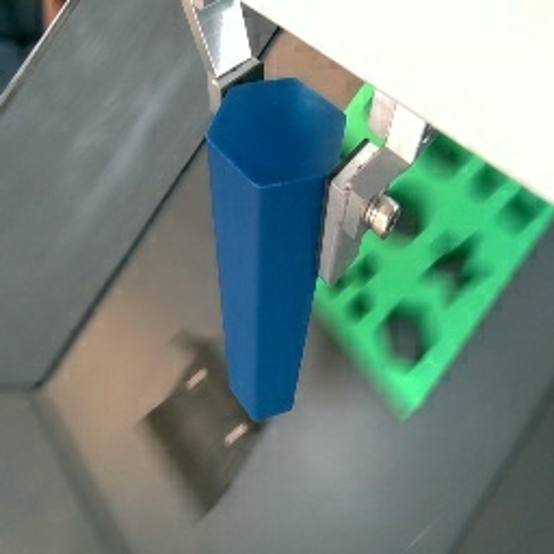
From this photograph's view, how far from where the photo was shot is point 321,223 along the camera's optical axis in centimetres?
12.3

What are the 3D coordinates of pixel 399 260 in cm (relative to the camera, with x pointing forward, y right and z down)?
(36.9, 14.1, -1.3)

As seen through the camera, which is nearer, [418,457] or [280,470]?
[418,457]

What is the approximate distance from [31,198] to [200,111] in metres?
0.252

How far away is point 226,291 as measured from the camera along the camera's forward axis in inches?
6.13

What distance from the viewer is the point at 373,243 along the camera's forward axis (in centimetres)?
38.0

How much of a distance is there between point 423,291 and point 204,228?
300 mm

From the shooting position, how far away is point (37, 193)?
0.463m

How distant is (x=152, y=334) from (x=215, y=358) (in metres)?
0.103

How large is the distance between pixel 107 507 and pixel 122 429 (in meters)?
0.078

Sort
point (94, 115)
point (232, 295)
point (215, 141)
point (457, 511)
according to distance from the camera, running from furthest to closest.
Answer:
point (94, 115), point (457, 511), point (232, 295), point (215, 141)

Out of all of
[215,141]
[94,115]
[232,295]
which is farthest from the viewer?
[94,115]

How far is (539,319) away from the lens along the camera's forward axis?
36.8cm

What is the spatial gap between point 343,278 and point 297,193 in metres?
0.286

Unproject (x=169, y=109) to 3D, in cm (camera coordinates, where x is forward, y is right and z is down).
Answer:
(49.4, -14.8, -18.5)

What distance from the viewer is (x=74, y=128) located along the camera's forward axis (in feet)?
1.516

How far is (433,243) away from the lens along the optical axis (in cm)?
36.3

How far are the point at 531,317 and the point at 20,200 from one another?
648mm

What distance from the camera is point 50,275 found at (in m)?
0.486

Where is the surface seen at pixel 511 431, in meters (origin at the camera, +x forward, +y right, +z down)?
(0.355, 0.256, 0.124)

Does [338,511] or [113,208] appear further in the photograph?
[113,208]

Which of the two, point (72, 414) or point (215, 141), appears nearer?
point (215, 141)

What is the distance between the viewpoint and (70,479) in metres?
0.460
